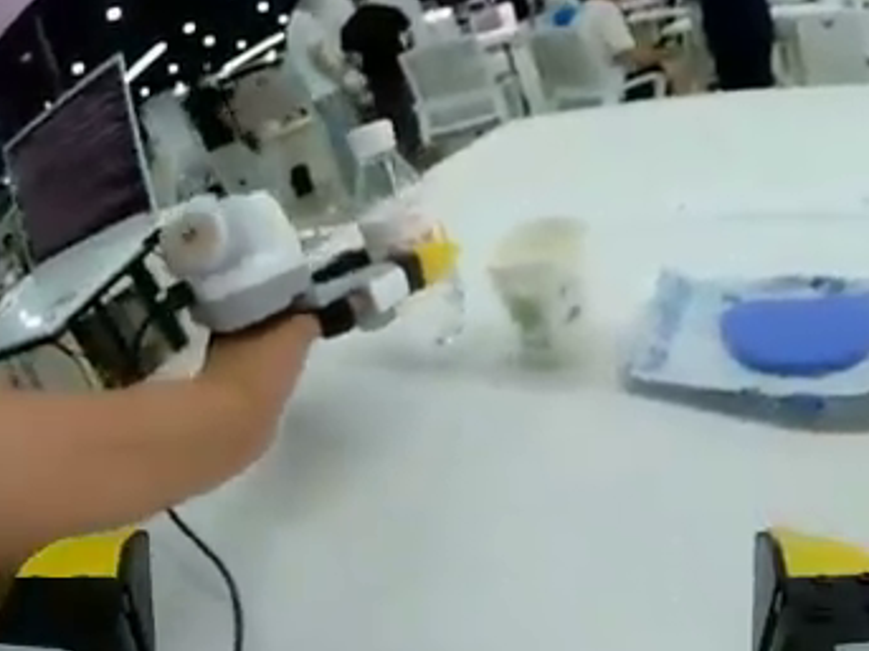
Operator: Give me the width of the paper cup, please. Use inches. Roughly is fine.
Robot: 2
Operator: What's the physical length of the paper cup? Use inches. Roughly is fine.
Robot: 4
Operator: How far does the camera sit from the blue disc? Use inches. Roughly is fine.
Robot: 10
